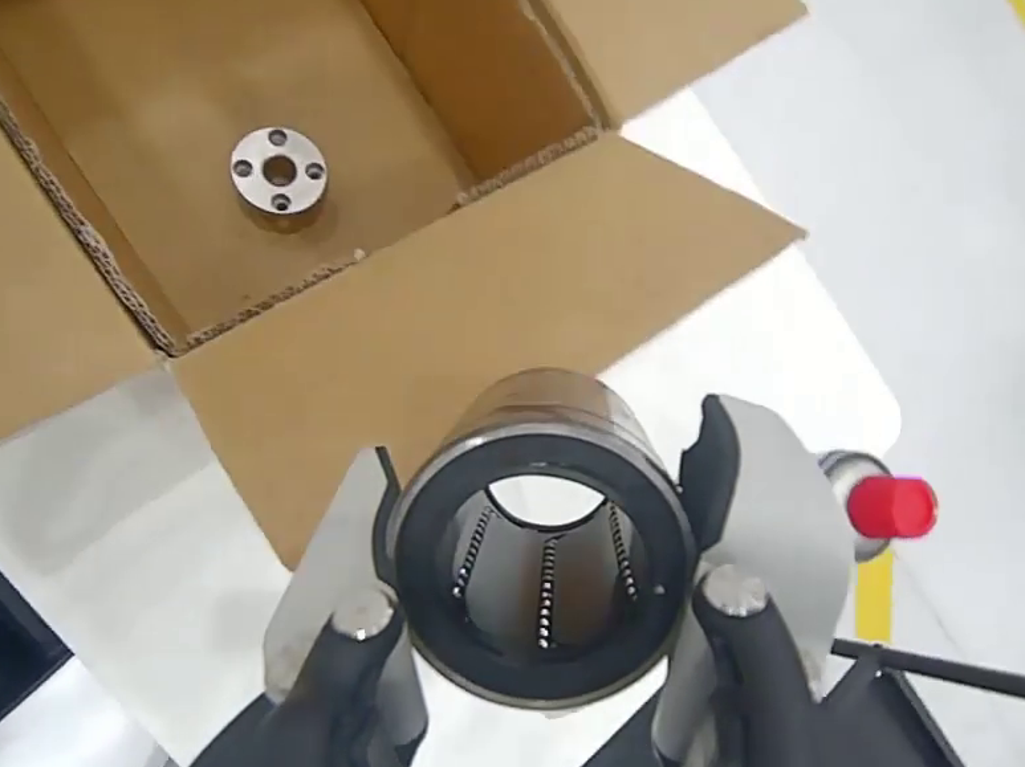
- To drag the round metal flange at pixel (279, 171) toward the middle of the image, which side of it do you hold, left or right?
- Right
- Left or right: which direction should I push the round metal flange to close its gap with the photo's centre line?
- Right
